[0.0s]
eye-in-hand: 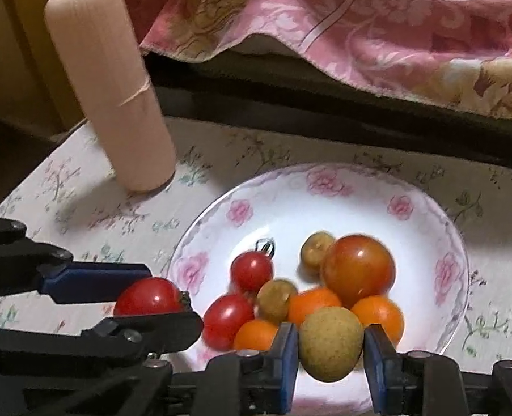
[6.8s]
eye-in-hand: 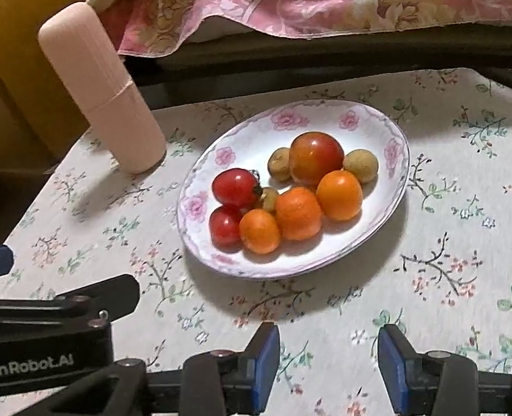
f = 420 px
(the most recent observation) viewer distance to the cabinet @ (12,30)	67.0 cm
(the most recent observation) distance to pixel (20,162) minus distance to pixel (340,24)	57.2 cm
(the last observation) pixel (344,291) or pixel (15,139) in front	Pixel (344,291)
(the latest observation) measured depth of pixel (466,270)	24.4 cm
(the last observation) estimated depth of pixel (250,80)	40.8 cm
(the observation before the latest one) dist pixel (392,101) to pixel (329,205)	9.1 cm
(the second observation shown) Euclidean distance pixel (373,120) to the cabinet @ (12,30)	72.5 cm
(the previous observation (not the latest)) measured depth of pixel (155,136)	34.3 cm
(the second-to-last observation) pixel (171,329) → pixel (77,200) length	27.4 cm
